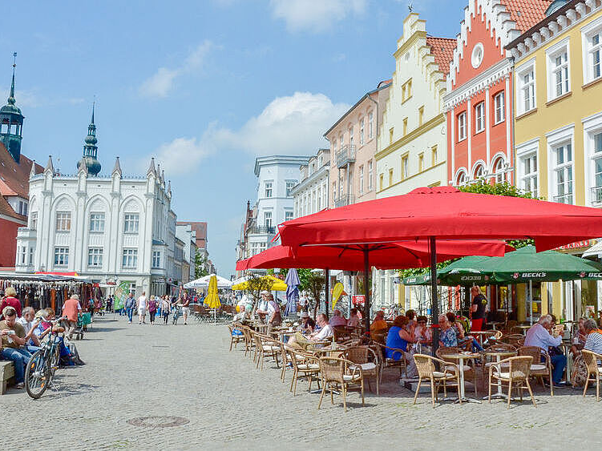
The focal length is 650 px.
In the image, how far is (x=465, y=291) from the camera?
26557 mm

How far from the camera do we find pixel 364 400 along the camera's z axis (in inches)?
379

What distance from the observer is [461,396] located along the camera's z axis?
942 cm

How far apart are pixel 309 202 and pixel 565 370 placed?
4428cm

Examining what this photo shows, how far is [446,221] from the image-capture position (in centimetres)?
849

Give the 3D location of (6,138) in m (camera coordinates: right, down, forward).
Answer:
(-33.37, -9.89, 75.57)

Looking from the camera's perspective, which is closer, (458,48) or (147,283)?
(458,48)

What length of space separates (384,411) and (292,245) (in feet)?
8.47

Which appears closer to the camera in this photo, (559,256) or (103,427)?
(103,427)

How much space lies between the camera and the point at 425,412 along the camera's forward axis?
8642 millimetres

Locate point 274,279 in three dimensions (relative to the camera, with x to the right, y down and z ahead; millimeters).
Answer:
(-1254, 2603, 31313)

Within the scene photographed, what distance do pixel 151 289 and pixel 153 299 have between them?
25803 mm

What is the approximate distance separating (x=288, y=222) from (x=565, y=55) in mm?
15956

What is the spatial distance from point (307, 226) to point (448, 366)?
3163 mm

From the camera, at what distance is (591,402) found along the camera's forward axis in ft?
30.6

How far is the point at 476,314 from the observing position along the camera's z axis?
21265mm

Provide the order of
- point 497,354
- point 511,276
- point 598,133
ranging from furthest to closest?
point 598,133, point 511,276, point 497,354

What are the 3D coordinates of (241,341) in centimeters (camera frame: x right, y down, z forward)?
(-189, 373, 2106)

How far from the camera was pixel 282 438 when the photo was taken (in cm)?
719

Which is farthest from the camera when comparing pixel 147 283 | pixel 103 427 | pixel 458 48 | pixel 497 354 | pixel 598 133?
pixel 147 283

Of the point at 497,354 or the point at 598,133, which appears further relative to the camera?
the point at 598,133

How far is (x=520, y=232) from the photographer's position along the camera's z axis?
27.9 ft

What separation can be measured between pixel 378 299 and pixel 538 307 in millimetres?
15323
